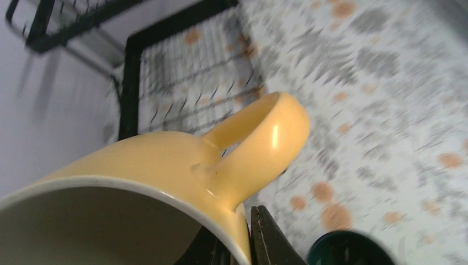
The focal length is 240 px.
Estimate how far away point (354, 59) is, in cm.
41.0
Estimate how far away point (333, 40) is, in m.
0.440
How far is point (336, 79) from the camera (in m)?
0.409
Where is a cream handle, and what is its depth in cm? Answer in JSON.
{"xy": [270, 125], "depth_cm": 6.5}
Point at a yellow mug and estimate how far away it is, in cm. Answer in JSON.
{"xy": [73, 215], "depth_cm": 9.4}
